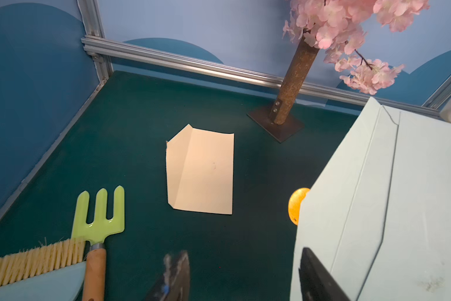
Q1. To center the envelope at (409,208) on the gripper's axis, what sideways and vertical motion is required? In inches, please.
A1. To line the gripper up with the envelope at (409,208) in its own frame, it should move 5 in to the right and 1 in down.

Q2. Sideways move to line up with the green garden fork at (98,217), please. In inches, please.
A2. With respect to the gripper tips, the lateral displacement of the green garden fork at (98,217) is 9 in to the left.

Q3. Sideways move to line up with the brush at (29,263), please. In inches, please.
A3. With respect to the gripper tips, the lateral displacement of the brush at (29,263) is 12 in to the left.

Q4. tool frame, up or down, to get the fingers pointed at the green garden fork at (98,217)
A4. In the gripper's own frame, the vertical direction toward the green garden fork at (98,217) is down.

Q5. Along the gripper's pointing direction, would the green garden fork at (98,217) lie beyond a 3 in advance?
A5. Yes.

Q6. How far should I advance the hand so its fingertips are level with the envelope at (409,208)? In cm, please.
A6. In the gripper's forward direction, the gap from the tips to the envelope at (409,208) measures 5 cm.

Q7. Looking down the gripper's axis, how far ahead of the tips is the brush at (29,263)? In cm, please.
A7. Looking down the gripper's axis, the fingertips are behind the brush at (29,263) by 11 cm.

